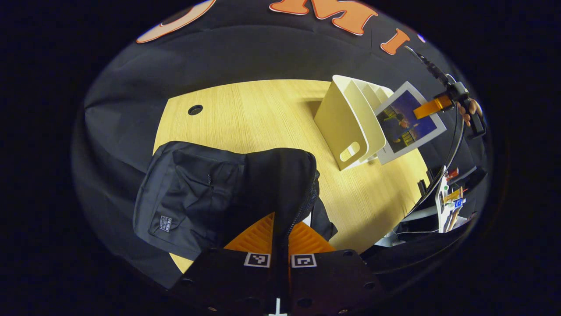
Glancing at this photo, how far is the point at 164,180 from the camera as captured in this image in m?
0.248

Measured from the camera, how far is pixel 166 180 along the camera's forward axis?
0.827 ft

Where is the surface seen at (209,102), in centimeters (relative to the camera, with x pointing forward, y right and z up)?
(42.1, -25.6, 24.2)

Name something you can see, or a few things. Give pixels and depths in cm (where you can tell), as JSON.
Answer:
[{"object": "black schoolbag", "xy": [188, 193], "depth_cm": 26.7}, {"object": "pale wooden table", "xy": [263, 114], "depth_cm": 42.3}, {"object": "book", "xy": [410, 123]}, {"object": "bookshelf", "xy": [346, 127], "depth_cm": 31.1}]

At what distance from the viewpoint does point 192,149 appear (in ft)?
0.921

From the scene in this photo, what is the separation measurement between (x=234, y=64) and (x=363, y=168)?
59.7 centimetres

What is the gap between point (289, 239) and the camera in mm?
97

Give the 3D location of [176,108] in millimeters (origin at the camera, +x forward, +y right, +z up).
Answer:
(393, -397, 228)

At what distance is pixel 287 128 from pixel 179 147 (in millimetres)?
307

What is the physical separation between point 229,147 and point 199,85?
13.54 inches

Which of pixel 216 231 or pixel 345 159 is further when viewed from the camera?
pixel 345 159

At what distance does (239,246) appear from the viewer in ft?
0.268

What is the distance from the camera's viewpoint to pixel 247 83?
48.1 centimetres

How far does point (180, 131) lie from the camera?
0.359 m

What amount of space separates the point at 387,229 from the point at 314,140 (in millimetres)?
437

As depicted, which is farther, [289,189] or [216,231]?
[216,231]

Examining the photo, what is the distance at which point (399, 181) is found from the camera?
0.406 meters

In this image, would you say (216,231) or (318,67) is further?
(318,67)
